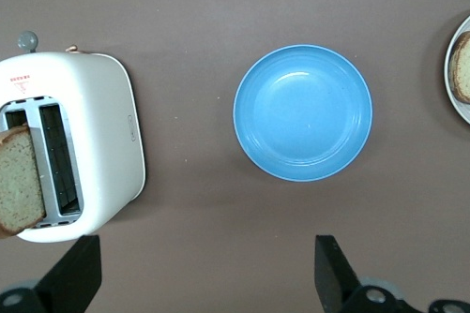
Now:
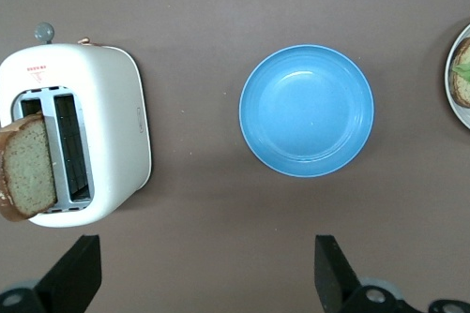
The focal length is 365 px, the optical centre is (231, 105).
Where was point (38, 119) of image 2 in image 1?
[24, 131]
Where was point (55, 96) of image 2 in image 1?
[41, 107]
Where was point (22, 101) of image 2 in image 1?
[7, 113]
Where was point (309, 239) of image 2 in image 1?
[309, 243]
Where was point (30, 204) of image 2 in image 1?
[16, 220]
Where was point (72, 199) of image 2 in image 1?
[62, 212]
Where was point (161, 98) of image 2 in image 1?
[154, 105]
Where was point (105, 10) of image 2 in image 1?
[93, 17]
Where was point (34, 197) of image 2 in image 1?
[20, 212]
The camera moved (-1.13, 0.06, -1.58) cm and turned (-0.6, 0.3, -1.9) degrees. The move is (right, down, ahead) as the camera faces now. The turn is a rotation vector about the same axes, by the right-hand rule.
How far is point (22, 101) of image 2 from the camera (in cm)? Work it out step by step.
Match in image 1: (7, 113)
Lens distortion: small
Corrected for the turn = (7, 113) rotated by (0.6, -0.3, 1.9) degrees = (4, 102)
Disparity in x = 4 − 22 = -18 px
Pixels from centre = 4 − 231 = -227 px
Depth = (focal length × move right − pixels from centre × move ahead) / disparity = (365 × (-1.13) − (-227) × (-1.58)) / (-18) = (-412.45 − 358.66) / (-18) = -771.11 / (-18) = 42.8 cm
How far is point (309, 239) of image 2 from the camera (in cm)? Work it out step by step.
Match in image 1: (309, 243)
Lens distortion: small
Corrected for the turn = (309, 243) rotated by (0.6, -0.3, 1.9) degrees = (302, 241)
Disparity in x = 302 − 309 = -7 px, too small to triangulate
Depth ≈ 57.8 cm
